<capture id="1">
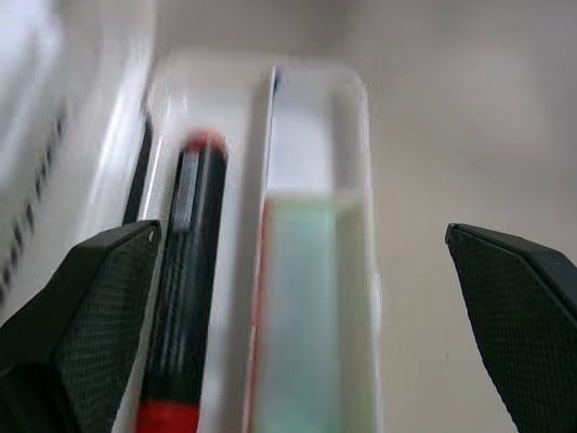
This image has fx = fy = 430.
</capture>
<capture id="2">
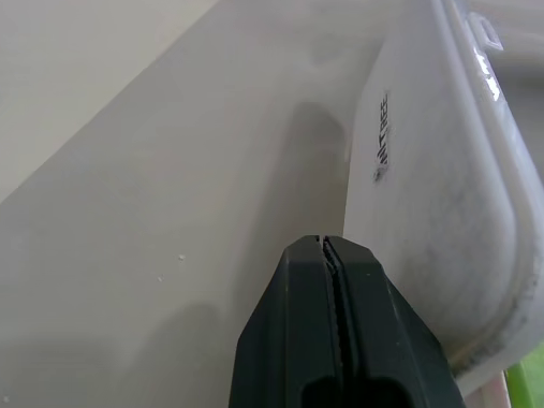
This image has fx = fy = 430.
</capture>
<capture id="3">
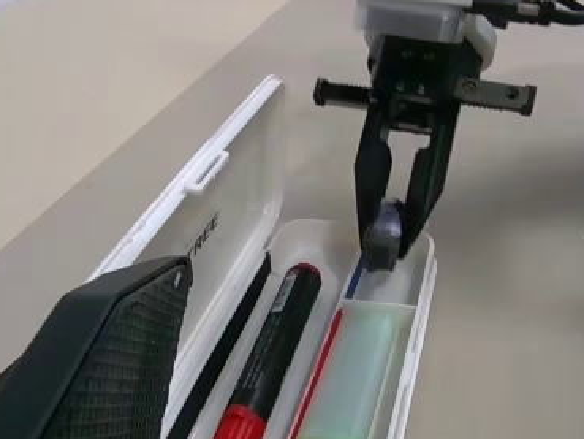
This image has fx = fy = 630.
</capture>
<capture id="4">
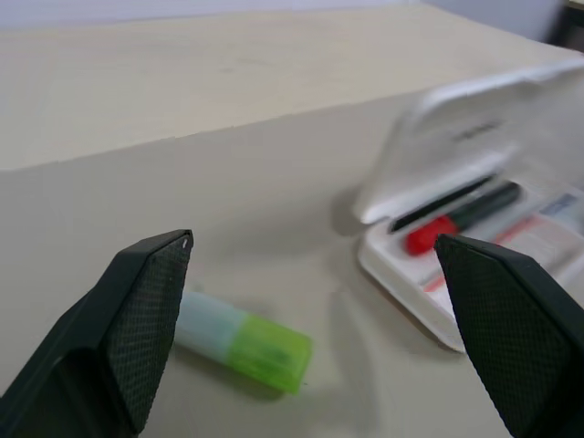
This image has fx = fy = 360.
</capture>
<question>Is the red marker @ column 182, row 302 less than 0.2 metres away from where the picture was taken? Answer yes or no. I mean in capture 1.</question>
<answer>Yes.</answer>
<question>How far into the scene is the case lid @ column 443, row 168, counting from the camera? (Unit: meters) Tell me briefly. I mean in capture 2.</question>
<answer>0.09 metres, roughly.</answer>
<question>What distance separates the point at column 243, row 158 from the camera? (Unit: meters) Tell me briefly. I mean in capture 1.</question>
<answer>Around 0.16 metres.</answer>
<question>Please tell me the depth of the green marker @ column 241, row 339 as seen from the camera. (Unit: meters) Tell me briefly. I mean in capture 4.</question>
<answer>It's 0.15 metres away.</answer>
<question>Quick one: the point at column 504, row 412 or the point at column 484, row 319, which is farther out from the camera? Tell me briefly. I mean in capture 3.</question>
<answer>The point at column 484, row 319.</answer>
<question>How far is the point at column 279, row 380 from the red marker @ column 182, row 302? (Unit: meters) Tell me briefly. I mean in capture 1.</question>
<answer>Roughly 0.04 metres.</answer>
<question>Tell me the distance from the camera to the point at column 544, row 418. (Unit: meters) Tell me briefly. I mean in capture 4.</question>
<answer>Somewhere near 0.06 metres.</answer>
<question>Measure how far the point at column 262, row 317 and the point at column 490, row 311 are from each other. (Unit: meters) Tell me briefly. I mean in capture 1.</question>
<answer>That's roughly 0.07 metres.</answer>
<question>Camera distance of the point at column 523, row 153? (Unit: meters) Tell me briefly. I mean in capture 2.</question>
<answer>Looks like 0.08 metres.</answer>
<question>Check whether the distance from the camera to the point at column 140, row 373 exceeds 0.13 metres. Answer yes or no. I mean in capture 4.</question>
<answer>No.</answer>
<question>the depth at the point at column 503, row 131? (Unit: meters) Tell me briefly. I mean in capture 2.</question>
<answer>That's 0.09 metres.</answer>
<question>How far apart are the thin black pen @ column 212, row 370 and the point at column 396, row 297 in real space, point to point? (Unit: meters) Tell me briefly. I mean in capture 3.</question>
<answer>0.09 metres or so.</answer>
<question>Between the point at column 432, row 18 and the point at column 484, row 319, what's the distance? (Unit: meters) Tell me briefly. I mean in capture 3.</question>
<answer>Somewhere around 0.13 metres.</answer>
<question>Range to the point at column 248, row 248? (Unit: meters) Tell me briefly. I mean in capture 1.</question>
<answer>Roughly 0.14 metres.</answer>
